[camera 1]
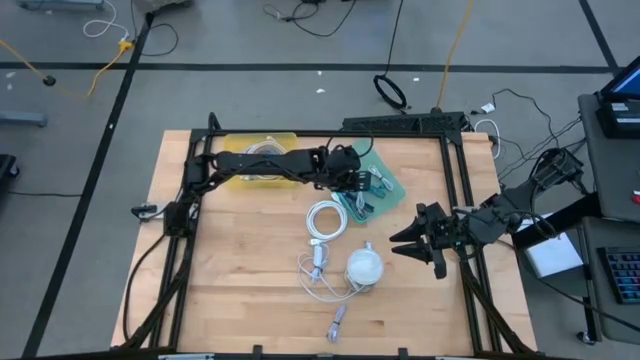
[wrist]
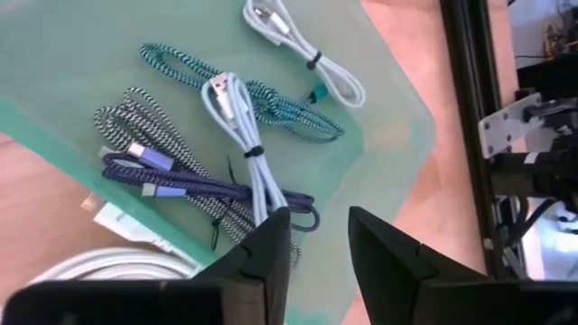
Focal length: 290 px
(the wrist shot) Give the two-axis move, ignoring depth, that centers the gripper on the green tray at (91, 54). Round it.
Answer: left by 12 centimeters; up by 6 centimeters
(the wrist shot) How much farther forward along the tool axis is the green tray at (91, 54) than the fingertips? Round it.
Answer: approx. 8 centimeters
